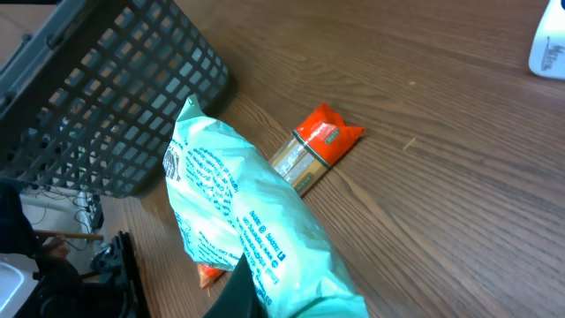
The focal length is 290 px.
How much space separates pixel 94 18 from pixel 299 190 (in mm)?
343

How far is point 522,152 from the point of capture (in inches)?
11.13

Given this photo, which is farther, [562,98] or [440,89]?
[440,89]

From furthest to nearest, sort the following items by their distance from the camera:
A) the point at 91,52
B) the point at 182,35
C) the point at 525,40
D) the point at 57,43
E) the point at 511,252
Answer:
the point at 182,35 > the point at 91,52 > the point at 57,43 > the point at 525,40 > the point at 511,252

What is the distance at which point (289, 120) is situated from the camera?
0.473m

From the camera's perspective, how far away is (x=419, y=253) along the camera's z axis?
292mm

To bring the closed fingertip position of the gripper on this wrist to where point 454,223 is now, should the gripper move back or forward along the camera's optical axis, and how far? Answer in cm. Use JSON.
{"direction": "forward", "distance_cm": 19.3}

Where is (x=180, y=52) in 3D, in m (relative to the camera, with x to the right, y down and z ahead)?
(-0.162, -0.171, 0.465)

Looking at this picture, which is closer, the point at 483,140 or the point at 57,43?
the point at 483,140

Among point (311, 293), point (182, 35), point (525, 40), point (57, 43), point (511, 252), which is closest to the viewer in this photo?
point (311, 293)

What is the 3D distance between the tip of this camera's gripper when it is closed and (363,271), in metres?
0.254

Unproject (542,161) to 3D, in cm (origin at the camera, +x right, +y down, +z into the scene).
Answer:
(25.1, 0.3, 27.1)

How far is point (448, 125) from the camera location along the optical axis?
0.332 m

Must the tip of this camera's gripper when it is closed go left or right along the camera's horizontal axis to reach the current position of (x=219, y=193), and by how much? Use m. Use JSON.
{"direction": "left", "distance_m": 0.021}

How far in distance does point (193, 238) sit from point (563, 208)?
12.34 inches

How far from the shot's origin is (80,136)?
0.453 meters

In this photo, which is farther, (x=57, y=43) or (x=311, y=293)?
(x=57, y=43)

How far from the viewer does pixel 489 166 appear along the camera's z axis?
293mm

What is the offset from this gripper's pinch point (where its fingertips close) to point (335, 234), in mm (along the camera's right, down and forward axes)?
(67, 59, 253)

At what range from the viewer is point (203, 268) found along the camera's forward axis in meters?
0.396

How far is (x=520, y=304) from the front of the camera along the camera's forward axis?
0.781ft

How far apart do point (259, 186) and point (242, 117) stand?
18.07 inches

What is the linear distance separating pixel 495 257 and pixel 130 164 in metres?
0.557

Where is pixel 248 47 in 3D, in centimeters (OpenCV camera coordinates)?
(-7.0, -24.6, 63.8)

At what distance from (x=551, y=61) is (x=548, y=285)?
214 mm

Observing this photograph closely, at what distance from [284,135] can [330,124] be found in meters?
0.109

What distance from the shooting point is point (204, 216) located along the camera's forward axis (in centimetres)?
11.1
